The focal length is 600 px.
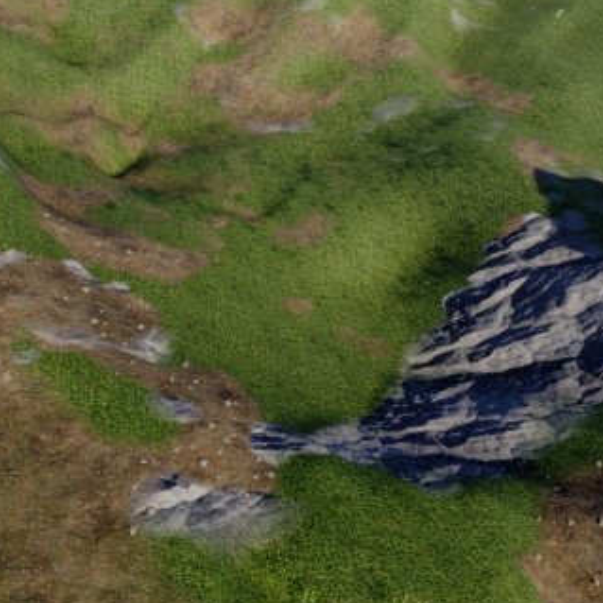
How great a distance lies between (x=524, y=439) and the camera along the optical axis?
2560cm

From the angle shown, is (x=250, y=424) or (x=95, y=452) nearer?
(x=95, y=452)

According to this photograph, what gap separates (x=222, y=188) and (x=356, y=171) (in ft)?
31.7

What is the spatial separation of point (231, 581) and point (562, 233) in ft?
93.6

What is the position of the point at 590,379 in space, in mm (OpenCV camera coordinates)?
(12655, 3628, 28768)

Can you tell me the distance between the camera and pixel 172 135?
43.1 metres

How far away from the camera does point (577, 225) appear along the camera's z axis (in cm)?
3679

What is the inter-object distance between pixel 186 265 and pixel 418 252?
14965 mm

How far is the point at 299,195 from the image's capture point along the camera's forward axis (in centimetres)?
3837

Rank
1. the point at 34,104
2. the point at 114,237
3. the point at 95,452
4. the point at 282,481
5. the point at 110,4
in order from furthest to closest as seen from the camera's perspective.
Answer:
the point at 110,4
the point at 34,104
the point at 114,237
the point at 282,481
the point at 95,452

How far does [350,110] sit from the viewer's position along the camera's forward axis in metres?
46.9

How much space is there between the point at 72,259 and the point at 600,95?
141ft

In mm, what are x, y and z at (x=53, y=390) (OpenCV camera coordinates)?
(-8067, 2899, 18554)

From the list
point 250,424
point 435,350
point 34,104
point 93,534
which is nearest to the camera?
point 93,534

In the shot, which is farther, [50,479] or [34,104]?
[34,104]

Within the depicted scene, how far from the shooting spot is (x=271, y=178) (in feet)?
130

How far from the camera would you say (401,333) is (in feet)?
110

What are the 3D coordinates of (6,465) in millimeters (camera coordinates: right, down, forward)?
(-8365, 4663, 15824)

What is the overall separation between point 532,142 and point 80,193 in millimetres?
30435

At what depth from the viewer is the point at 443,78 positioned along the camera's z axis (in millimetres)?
51024

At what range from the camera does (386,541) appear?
18.6 meters

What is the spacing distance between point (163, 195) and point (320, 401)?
1714 cm

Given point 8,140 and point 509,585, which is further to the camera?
point 8,140
